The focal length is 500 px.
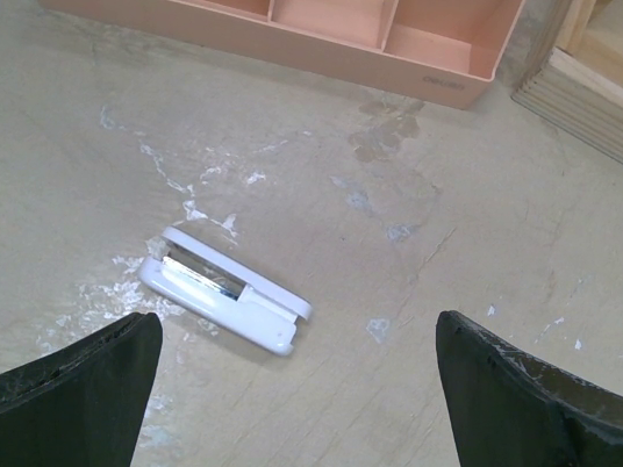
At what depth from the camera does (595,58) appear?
1.379ft

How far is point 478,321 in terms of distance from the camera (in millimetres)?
350

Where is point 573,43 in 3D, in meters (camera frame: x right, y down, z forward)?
(0.192, -0.139, 0.360)

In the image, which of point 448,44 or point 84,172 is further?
point 448,44

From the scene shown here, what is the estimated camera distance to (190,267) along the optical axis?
0.30 metres

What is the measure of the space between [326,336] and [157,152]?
0.554 feet

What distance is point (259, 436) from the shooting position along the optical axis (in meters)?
0.31

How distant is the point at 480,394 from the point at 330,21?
0.32 m

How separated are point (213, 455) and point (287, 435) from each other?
0.05m

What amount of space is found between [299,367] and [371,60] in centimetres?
21.6

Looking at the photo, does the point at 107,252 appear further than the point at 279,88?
No

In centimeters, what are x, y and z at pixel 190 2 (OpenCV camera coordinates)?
(-8.6, -16.4, 35.7)

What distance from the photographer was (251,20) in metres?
0.33

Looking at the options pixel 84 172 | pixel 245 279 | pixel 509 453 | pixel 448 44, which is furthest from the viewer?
pixel 448 44

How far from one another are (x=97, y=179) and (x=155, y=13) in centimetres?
11.9

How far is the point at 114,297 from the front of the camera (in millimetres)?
317

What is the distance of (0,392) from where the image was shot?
85 millimetres

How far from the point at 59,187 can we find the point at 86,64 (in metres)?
0.09

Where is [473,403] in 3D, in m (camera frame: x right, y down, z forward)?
(0.037, 0.038, 0.111)

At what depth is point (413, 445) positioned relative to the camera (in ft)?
1.06

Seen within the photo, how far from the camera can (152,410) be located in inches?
11.97

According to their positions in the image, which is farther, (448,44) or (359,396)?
(448,44)

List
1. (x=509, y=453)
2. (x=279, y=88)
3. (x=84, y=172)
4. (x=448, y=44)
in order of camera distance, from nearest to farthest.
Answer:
(x=509, y=453) < (x=84, y=172) < (x=279, y=88) < (x=448, y=44)
